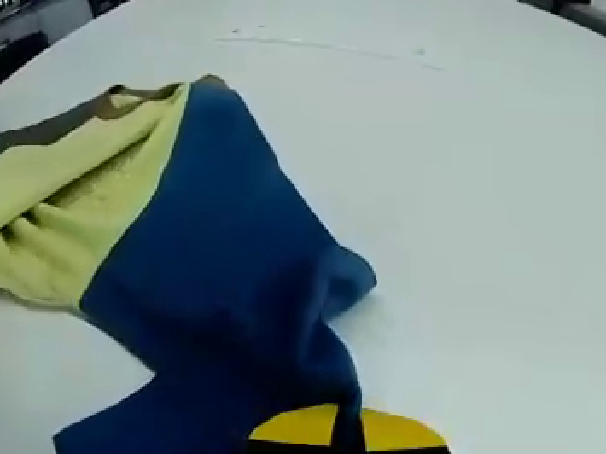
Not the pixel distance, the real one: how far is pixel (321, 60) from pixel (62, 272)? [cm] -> Somewhere around 29.4 centimeters.
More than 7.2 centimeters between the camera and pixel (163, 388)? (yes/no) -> yes
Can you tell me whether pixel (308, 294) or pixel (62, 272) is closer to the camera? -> Pretty sure it's pixel (308, 294).
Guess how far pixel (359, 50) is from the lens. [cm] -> Around 35.2 centimeters.
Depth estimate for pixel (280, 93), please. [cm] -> Looks like 29.2 centimeters.
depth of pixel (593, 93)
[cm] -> 32.4 centimeters, roughly.
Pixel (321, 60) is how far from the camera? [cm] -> Its depth is about 33.4 centimeters.
